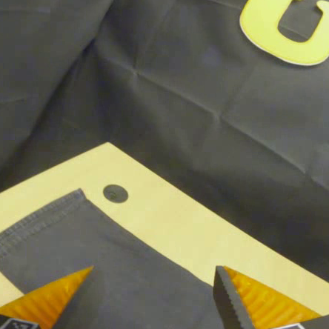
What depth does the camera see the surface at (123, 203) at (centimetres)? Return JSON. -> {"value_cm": 54.5}
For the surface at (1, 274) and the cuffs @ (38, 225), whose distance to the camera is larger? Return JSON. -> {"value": "cuffs @ (38, 225)"}
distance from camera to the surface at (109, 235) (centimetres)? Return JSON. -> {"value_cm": 44.3}
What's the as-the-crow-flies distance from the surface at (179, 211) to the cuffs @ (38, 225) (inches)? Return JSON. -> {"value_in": 13.6}
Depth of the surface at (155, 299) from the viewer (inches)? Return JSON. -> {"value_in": 14.2}
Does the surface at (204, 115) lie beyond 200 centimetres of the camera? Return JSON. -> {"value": false}
